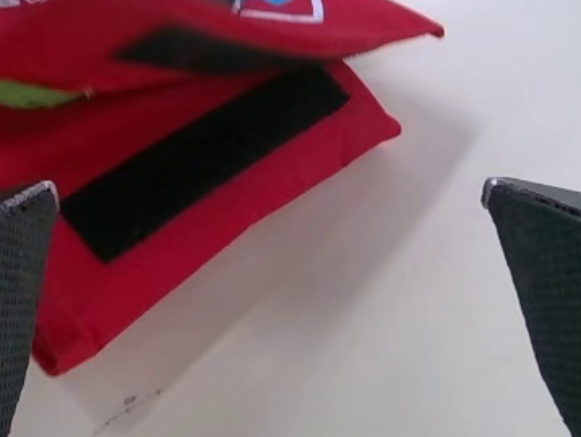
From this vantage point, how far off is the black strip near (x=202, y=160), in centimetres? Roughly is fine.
approximately 21 cm
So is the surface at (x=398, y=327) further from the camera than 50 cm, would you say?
no
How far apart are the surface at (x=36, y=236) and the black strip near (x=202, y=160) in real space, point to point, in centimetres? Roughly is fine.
approximately 12 cm
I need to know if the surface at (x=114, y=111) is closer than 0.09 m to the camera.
no
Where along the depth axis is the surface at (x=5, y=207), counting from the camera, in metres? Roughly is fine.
approximately 0.08 m
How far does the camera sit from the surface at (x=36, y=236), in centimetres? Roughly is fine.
approximately 9 cm
